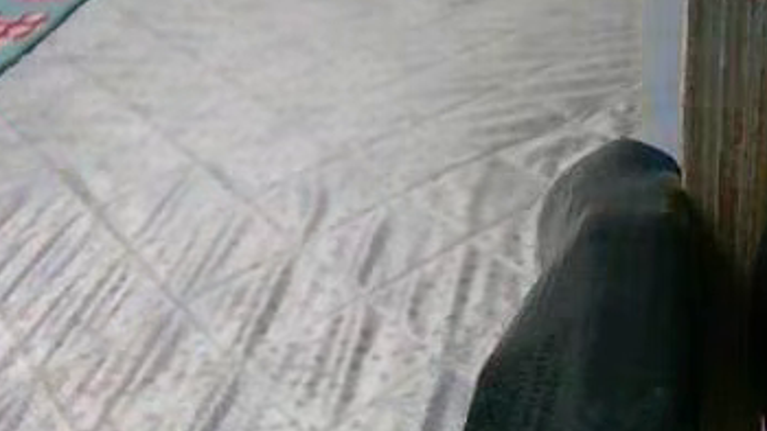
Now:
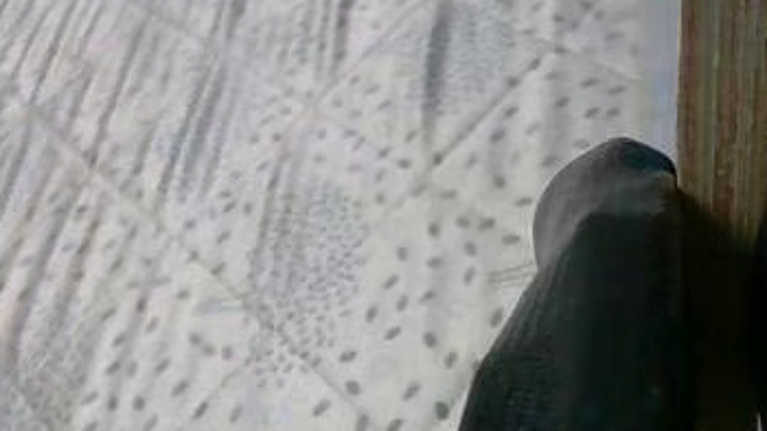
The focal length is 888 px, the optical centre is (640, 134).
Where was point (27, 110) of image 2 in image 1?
[33, 374]
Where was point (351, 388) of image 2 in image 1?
out of view
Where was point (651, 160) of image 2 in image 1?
on the gripper
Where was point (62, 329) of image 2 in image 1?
out of view
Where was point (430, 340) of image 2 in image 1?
out of view
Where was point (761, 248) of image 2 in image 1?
on the gripper
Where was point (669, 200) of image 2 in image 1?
on the gripper
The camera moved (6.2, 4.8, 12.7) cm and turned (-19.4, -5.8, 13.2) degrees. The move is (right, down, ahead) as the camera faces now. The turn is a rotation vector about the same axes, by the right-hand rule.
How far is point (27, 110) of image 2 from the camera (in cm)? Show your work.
In image 1: (33, 374)
Lens distortion: small
With the camera's turn undone = (33, 374) rotated by (19.4, 5.8, -13.2) degrees = (213, 173)
Parallax in x = 213 - 27 = 186 px
Pixels from centre = 213 - 640 = -427 px
Depth = (focal length * move right - pixels from centre * move ahead) / parallax = (888 * 6.2 - (-427) * 12.7) / 186 = (5505.6 - (-5422.9)) / 186 = 10928.5 / 186 = 58.8 cm
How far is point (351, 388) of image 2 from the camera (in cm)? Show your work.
In image 1: out of view, so can't triangulate
Estimated depth: about 38.6 cm
